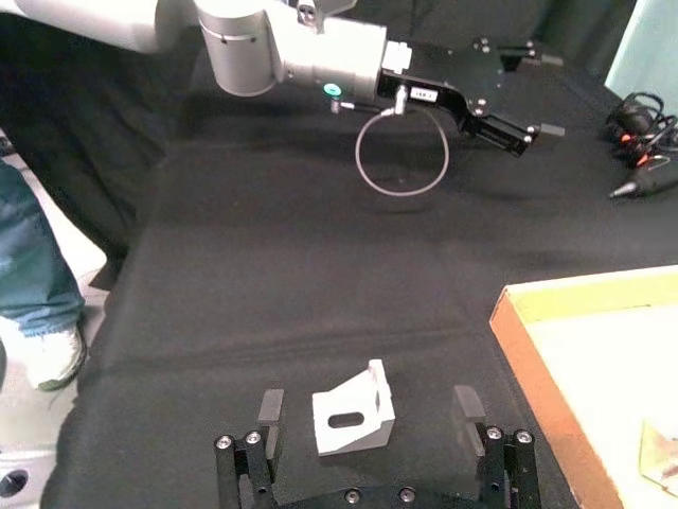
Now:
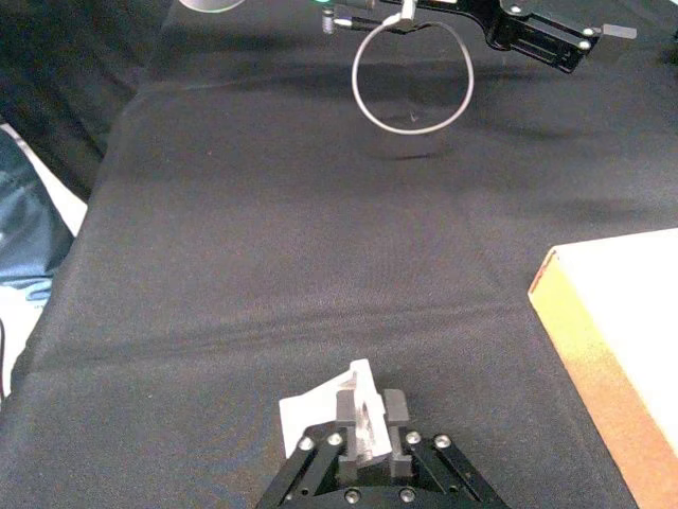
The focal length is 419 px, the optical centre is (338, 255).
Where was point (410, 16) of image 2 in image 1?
[401, 111]
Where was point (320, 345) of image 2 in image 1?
[331, 358]
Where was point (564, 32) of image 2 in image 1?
[513, 128]
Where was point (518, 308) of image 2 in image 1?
[482, 332]
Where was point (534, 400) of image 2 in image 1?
[492, 400]
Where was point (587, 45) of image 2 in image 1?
[530, 139]
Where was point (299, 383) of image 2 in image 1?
[317, 386]
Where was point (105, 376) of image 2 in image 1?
[163, 380]
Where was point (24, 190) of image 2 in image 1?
[29, 222]
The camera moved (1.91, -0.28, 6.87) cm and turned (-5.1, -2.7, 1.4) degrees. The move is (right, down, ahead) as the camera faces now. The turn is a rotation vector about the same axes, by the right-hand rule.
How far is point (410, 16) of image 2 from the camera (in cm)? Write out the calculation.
Match in image 1: (401, 111)
Lens distortion: small
Corrected for the turn = (401, 111) rotated by (5.1, 2.7, -1.4) degrees = (420, 65)
Parallax in y = 65 - 16 = 49 px
Pixels from centre = 65 - 255 = -190 px
Depth = (focal length * move down - pixels from centre * move ahead) / parallax = (419 * (-0.28) - (-190) * 6.87) / 49 = (-117.32 - (-1305.3)) / 49 = 1187.98 / 49 = 24.2 cm
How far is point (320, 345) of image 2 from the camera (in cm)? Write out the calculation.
Match in image 1: (331, 358)
Lens distortion: small
Corrected for the turn = (331, 358) rotated by (5.1, 2.7, -1.4) degrees = (353, 319)
Parallax in x = 353 - 320 = 33 px
Pixels from centre = 353 - 338 = 15 px
Depth = (focal length * move right - pixels from centre * move ahead) / parallax = (419 * 1.91 - 15 * 6.87) / 33 = (800.29 - 103.05) / 33 = 697.24 / 33 = 21.1 cm
